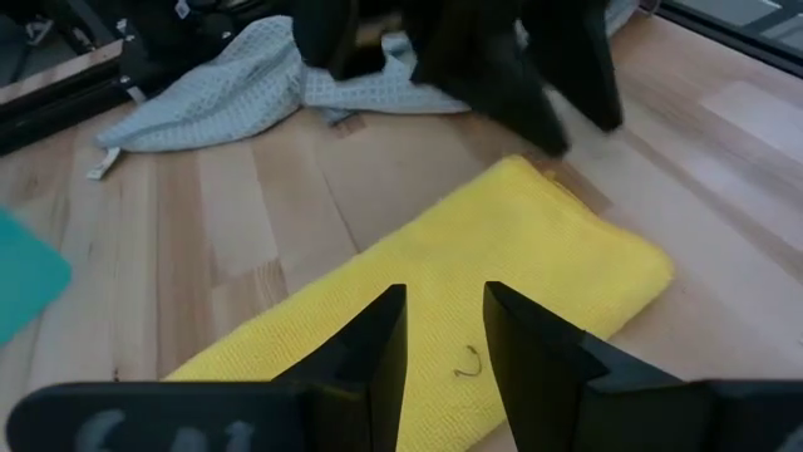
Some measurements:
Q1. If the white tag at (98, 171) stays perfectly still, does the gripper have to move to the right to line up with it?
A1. nope

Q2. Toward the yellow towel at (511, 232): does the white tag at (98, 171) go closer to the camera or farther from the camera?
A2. closer

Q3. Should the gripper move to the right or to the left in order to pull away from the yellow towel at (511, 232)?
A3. left

